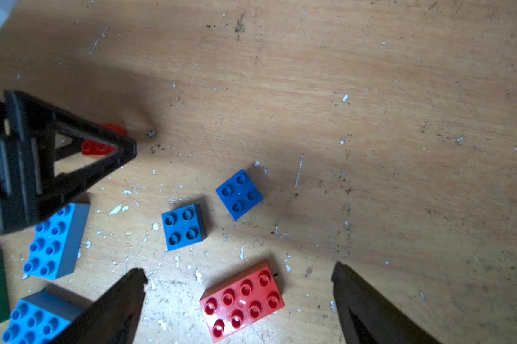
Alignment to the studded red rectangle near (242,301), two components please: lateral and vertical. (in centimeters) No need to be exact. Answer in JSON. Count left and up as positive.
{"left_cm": -1, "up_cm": -7}
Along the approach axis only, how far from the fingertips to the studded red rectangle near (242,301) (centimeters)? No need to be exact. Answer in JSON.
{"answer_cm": 4}
